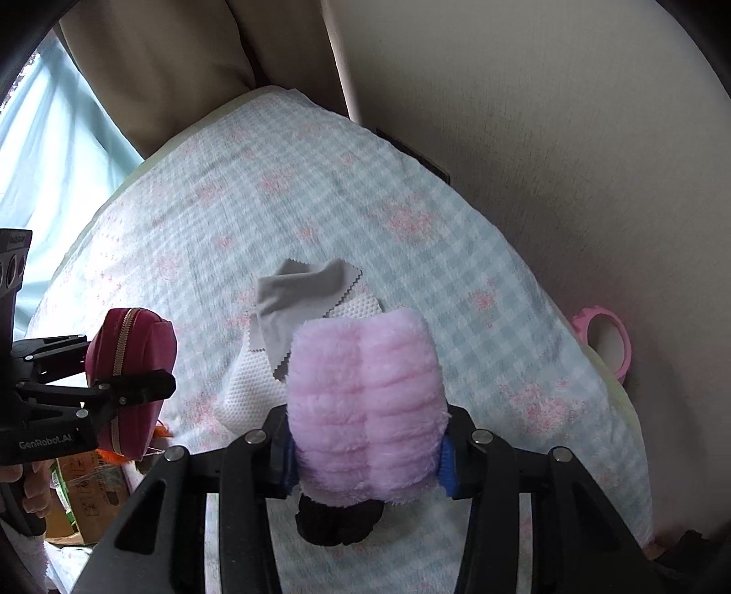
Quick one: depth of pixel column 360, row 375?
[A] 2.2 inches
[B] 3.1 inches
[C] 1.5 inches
B
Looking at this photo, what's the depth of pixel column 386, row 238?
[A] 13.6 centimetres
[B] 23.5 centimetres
B
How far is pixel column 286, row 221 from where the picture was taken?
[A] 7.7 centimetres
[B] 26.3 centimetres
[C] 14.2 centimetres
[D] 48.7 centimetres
B
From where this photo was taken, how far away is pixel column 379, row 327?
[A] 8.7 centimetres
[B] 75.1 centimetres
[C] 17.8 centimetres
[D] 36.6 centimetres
A
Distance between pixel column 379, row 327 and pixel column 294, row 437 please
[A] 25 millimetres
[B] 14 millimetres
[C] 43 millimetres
C
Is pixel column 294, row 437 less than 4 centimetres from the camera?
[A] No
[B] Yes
A
